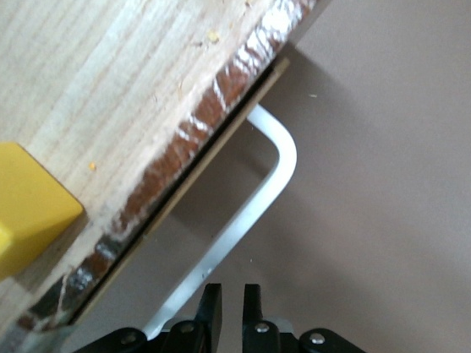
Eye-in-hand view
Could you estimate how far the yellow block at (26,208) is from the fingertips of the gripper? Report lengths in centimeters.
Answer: 10.4 cm
